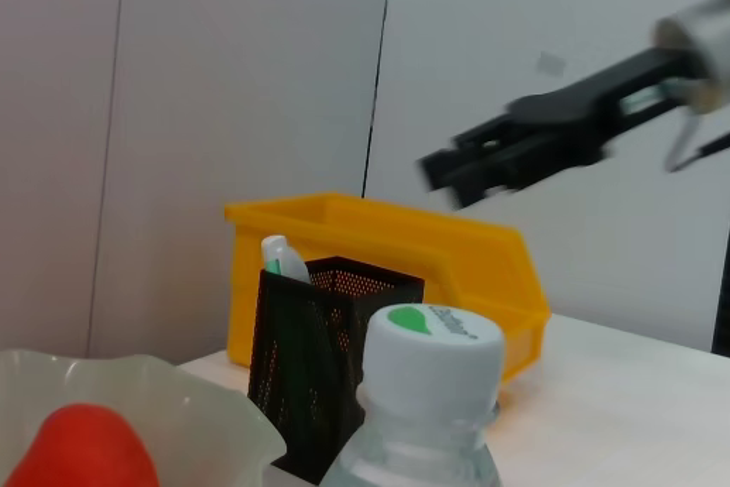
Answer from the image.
the depth move for the pen holder @ 311,325 to reach the bottle cap @ 432,359, relative to the camera, is closer
Since the pen holder @ 311,325 won't move, the bottle cap @ 432,359 must go to the left in the image to meet it.
